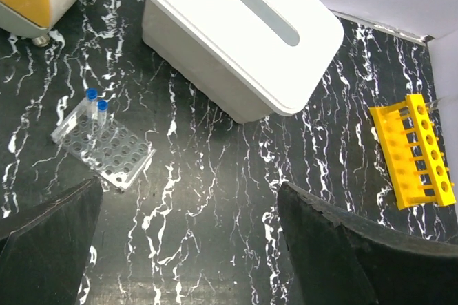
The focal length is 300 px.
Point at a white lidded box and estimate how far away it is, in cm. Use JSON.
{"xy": [244, 42], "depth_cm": 40.9}
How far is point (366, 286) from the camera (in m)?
0.073
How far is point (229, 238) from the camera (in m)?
0.502
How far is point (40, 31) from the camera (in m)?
0.391
